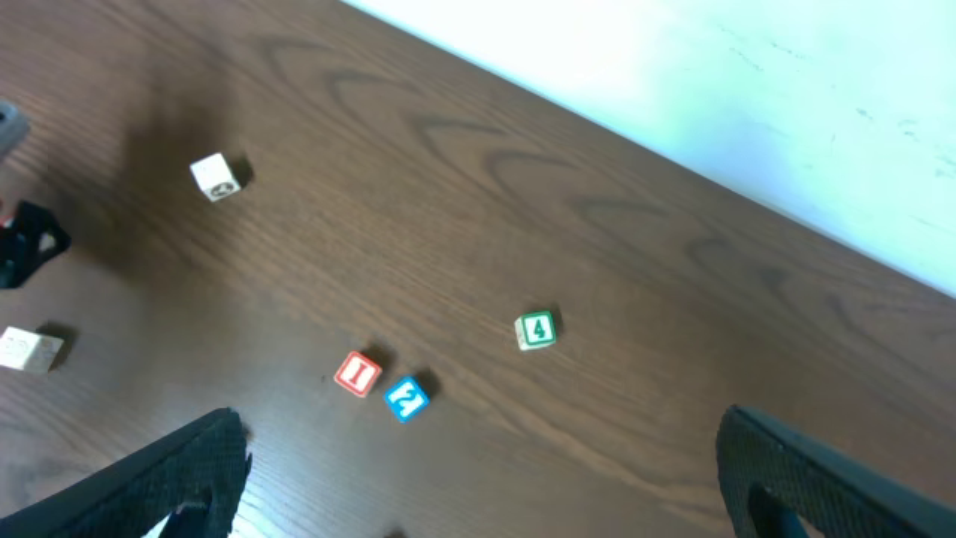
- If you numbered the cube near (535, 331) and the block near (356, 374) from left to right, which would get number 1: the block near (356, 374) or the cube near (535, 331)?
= the block
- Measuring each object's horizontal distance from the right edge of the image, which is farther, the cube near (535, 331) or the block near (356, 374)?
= the block
